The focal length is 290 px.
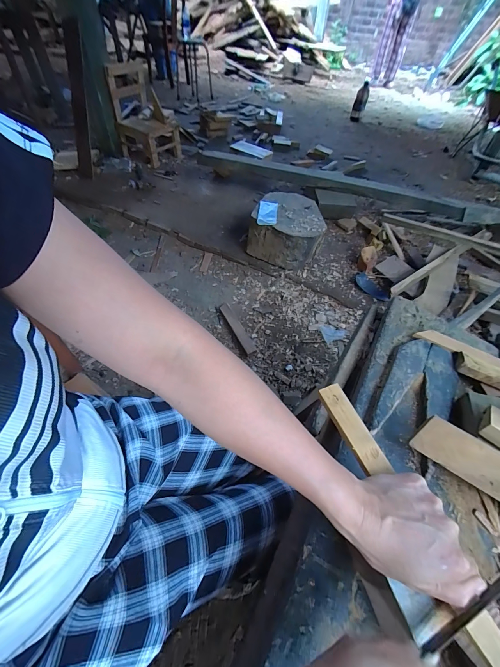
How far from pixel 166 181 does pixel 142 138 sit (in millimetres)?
395

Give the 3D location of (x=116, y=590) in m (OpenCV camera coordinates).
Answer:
(-0.150, 0.288, 0.322)

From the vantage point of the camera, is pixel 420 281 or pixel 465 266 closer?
pixel 420 281

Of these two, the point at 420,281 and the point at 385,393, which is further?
the point at 420,281

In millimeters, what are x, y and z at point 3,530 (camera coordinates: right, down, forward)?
(-140, 112, 162)

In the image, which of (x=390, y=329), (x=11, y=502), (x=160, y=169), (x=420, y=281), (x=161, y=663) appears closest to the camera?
(x=11, y=502)

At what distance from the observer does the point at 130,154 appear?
2224 millimetres

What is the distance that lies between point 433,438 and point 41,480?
411mm

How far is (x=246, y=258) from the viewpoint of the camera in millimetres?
1553

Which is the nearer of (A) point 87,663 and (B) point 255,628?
(A) point 87,663

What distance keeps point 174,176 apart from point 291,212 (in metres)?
1.064

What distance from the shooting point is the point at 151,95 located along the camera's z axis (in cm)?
209.6

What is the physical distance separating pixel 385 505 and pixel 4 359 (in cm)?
31.6

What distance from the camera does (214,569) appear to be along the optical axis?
15.25 inches

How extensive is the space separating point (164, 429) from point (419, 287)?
1316 millimetres

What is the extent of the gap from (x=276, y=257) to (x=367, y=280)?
47.3 centimetres

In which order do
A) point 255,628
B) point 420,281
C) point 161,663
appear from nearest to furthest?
point 255,628 → point 161,663 → point 420,281

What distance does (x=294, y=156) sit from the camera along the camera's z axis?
98.11 inches

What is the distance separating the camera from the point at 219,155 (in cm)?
186.7

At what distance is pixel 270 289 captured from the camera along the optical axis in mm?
1460

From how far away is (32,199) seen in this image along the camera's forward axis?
0.510 feet

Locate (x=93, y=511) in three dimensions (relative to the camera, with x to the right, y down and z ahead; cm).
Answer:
(-17.2, 19.5, 31.5)

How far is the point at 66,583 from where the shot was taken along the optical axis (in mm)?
285
